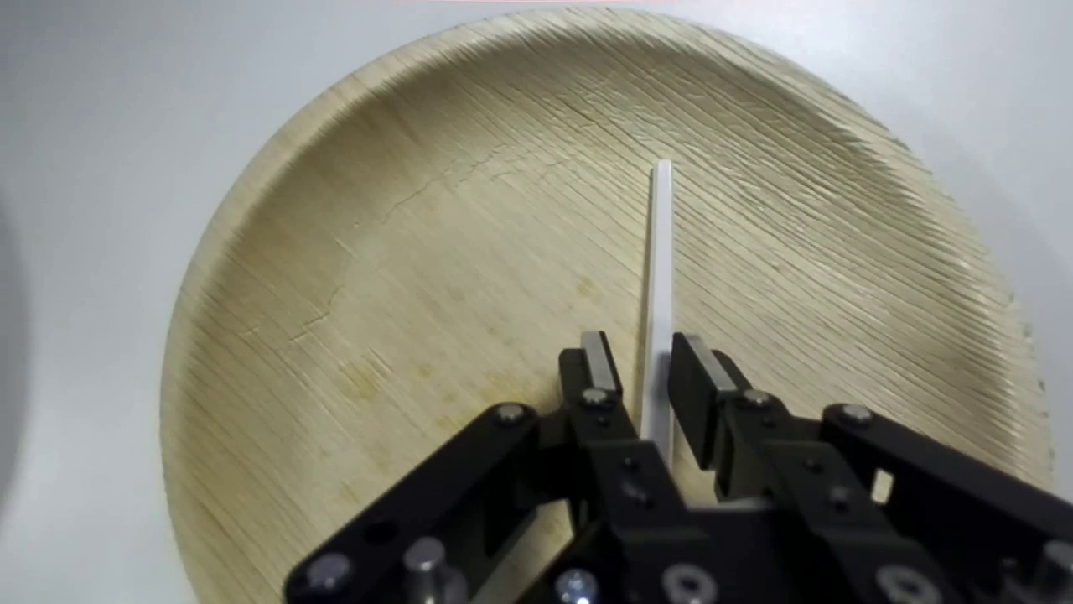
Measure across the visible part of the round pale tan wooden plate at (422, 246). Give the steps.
Physical size ≈ 22.9 cm
Opposite edges: (167, 342), (967, 222)
Apparent size = √((967 - 167)² + (342 - 222)²) = 809 px
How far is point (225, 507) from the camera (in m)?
0.19
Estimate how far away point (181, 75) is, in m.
0.22
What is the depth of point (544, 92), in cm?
18.7
